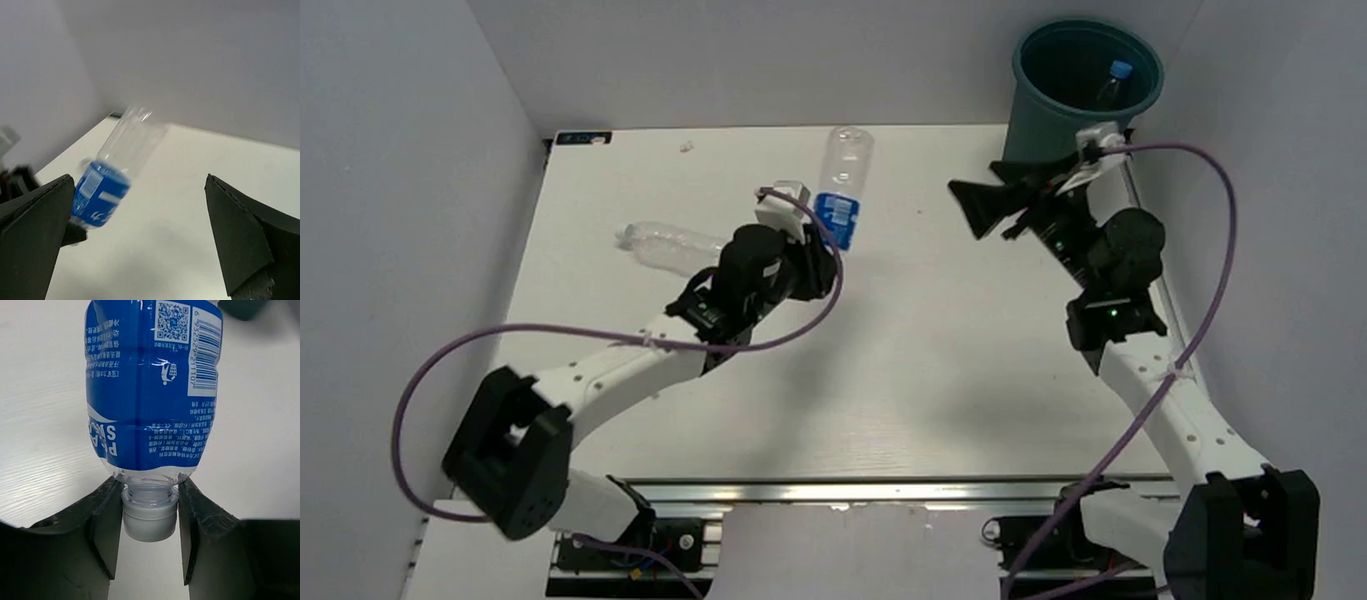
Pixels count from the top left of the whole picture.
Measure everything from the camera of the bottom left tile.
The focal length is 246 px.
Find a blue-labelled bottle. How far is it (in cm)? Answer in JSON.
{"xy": [152, 394], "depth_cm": 9.6}
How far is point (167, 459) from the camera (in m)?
0.106
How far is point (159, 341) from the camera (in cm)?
9.2
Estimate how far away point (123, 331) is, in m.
0.092
